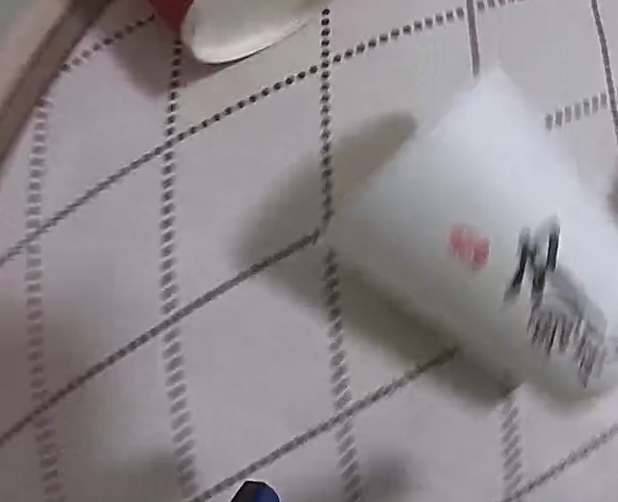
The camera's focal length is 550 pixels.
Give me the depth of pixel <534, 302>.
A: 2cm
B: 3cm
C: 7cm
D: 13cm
D: 13cm
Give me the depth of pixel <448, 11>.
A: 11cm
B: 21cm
B: 21cm
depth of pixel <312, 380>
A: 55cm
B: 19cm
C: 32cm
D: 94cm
B: 19cm
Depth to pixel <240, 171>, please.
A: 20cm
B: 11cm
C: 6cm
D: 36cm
A: 20cm
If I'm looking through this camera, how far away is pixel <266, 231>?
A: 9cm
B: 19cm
B: 19cm
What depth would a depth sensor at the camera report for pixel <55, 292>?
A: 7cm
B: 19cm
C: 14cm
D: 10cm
B: 19cm
